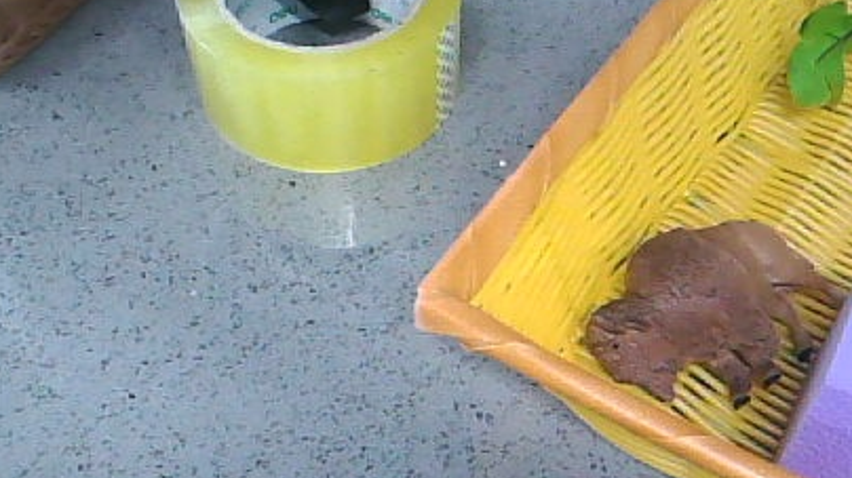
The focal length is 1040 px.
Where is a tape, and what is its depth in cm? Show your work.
Position in the image: (330, 106)
Edges: (196, 79), (458, 9)
Apparent span = √((458 - 196)² + (79 - 9)²) = 271 px
Real span ≈ 10.5 cm
Distance from the camera = focal length · real span / apparent span = 1040 · 10.5 / 271 = 40.3 cm
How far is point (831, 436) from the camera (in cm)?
28.9
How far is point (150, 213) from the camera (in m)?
0.40
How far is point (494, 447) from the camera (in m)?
0.35
